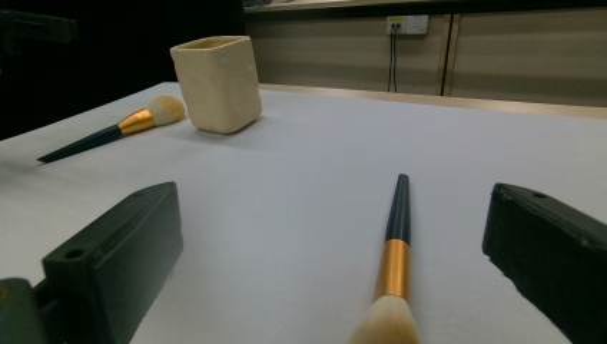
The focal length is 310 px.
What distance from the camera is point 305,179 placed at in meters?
0.298

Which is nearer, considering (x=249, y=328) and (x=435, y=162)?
(x=249, y=328)

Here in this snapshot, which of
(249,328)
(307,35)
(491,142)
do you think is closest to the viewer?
(249,328)

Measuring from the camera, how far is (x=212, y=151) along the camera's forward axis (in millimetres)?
371

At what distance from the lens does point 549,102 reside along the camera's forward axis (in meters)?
1.256

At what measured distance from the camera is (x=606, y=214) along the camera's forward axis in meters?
0.219

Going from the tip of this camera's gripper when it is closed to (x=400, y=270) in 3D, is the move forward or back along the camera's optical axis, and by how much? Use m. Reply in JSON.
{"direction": "forward", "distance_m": 0.064}

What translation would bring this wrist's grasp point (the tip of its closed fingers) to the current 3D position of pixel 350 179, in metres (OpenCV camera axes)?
(0.035, 0.001, 0.178)

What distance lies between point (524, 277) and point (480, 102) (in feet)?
1.480

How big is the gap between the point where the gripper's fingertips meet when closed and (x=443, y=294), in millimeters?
118

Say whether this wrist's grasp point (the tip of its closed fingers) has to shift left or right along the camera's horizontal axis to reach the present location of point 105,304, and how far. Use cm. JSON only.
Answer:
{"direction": "left", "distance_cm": 4.5}

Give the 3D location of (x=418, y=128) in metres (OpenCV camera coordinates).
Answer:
(0.137, -0.051, 0.367)

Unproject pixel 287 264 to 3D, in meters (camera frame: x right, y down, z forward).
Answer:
(-0.011, 0.063, 0.211)

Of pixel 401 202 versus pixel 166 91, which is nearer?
pixel 401 202

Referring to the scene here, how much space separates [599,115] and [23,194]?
2.207 feet

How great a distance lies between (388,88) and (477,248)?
4.623 ft

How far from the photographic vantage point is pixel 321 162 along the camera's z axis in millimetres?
321

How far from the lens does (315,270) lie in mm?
204

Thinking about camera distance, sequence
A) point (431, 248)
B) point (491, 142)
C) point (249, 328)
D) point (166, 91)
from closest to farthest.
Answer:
point (249, 328) → point (431, 248) → point (491, 142) → point (166, 91)

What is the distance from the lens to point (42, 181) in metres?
0.347

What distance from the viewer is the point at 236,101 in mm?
390

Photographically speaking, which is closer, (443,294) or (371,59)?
(443,294)

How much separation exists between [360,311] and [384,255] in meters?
0.037

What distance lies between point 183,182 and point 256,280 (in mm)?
156

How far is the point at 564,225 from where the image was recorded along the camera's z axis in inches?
2.68

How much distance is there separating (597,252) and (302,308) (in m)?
0.148

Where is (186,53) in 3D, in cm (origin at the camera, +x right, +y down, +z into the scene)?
(-13.5, -13.6, 35.9)
